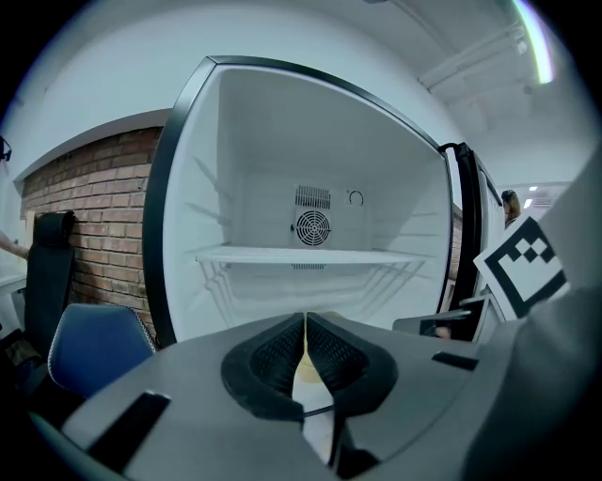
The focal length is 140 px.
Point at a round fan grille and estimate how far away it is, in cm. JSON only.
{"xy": [310, 226], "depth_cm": 32.8}
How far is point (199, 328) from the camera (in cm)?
11.6
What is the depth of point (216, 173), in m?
0.150
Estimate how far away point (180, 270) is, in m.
0.093
